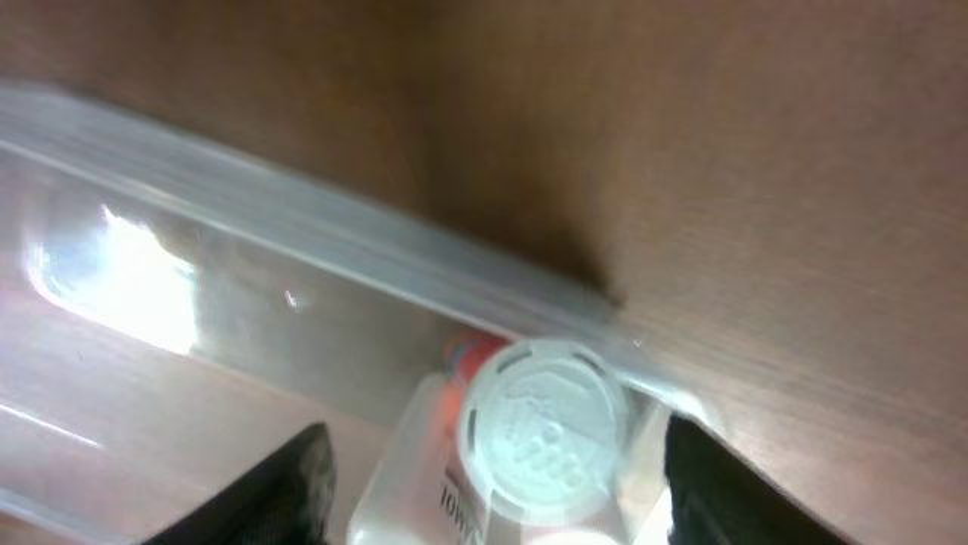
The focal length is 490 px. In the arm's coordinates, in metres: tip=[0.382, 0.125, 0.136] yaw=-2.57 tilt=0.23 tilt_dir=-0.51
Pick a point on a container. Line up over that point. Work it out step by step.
Container: pixel (236, 308)
Going straight down, the gripper lands at: (494, 370)
Gap right in the image: about -0.144 m
Gap up in the image: about -0.023 m, ignoring height (the point only appears above the landing spot because of the viewpoint)
Image right, in the arm's axes = (cos(yaw), sin(yaw)) = (cos(-2.57), sin(-2.57)) = (-0.841, -0.541)
Image up, in the arm's axes = (-sin(yaw), cos(yaw)) = (0.541, -0.841)
Move = gap right * image right + gap up * image up = -0.144 * (-0.841, -0.541) + (-0.023) * (0.541, -0.841) = (0.109, 0.097) m
Goal = tip + move = (0.382, 0.125) + (0.109, 0.097) = (0.491, 0.222) m
Distance to move = sqrt(0.109^2 + 0.097^2) = 0.146 m
Lined up already (within 0.02 m)? 0.146 >= 0.02, so no
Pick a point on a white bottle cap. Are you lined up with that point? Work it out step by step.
White bottle cap: pixel (542, 433)
Going straight down, the gripper lands at: (494, 370)
Gap right in the image: about 0.013 m
Gap up in the image: about -0.017 m
Image right, in the arm's axes = (cos(yaw), sin(yaw)) = (cos(-2.57), sin(-2.57)) = (-0.841, -0.541)
Image up, in the arm's axes = (-sin(yaw), cos(yaw)) = (0.541, -0.841)
Move = gap right * image right + gap up * image up = 0.013 * (-0.841, -0.541) + (-0.017) * (0.541, -0.841) = (-0.020, 0.007) m
Goal = tip + move = (0.382, 0.125) + (-0.020, 0.007) = (0.362, 0.132) m
Distance to move = sqrt((-0.020)^2 + 0.007^2) = 0.021 m
Lined up (within 0.02 m)? 0.021 >= 0.02, so no
